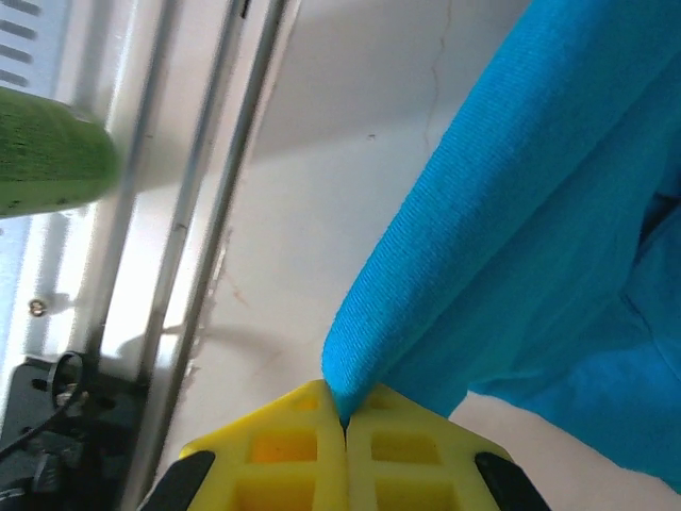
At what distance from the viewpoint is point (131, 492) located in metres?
0.25

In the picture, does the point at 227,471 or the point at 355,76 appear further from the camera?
the point at 355,76

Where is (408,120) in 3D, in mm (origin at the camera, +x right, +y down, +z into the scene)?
(34, -66, 203)

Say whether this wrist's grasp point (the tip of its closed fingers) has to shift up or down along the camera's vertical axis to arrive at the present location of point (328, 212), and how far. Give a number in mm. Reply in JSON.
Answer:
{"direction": "up", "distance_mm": 55}

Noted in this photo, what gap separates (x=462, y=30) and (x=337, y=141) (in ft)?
0.25

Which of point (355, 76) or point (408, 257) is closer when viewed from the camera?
point (408, 257)

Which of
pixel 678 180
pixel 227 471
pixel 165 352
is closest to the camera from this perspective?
pixel 227 471

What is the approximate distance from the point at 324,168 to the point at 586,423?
0.20m

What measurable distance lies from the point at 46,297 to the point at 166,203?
3.32 inches

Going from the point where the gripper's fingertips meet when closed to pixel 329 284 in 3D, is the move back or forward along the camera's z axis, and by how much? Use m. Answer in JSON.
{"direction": "forward", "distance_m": 0.126}

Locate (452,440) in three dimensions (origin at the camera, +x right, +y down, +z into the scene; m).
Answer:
(0.018, 0.030, 0.067)

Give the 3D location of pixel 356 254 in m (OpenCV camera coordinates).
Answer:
(0.010, 0.000, 0.216)

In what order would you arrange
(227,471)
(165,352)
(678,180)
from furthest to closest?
(165,352), (678,180), (227,471)

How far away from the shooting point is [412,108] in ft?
0.66

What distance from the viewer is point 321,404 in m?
0.08

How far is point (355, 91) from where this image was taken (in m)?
0.20

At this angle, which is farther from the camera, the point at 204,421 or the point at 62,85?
the point at 204,421

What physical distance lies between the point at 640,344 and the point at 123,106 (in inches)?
11.22

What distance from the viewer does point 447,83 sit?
20.0cm

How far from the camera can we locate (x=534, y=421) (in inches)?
9.32

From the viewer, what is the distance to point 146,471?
24.4 centimetres

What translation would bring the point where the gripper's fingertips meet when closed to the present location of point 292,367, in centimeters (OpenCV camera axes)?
(-2.7, 2.8, 13.6)

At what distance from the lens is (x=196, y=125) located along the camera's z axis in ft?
0.66

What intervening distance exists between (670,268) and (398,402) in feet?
0.64

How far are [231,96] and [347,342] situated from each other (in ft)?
0.53

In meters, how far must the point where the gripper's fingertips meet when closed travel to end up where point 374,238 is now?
0.13

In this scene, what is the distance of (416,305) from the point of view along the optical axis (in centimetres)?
7.6
